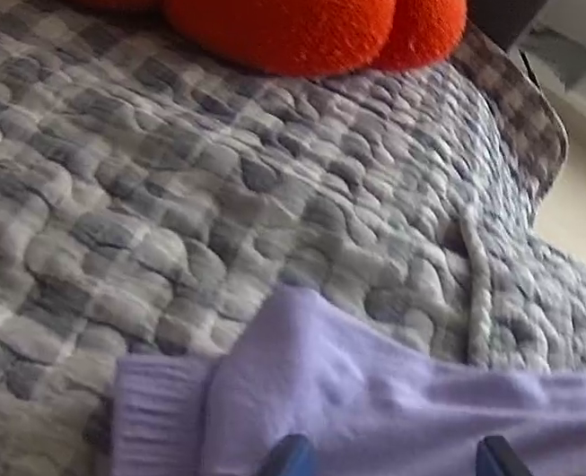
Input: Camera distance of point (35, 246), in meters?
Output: 0.205
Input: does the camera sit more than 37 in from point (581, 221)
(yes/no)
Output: yes
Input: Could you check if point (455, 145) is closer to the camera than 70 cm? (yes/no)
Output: yes
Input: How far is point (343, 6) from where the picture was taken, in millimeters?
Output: 339
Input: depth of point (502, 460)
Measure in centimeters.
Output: 11.8
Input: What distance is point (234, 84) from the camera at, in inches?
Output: 13.5
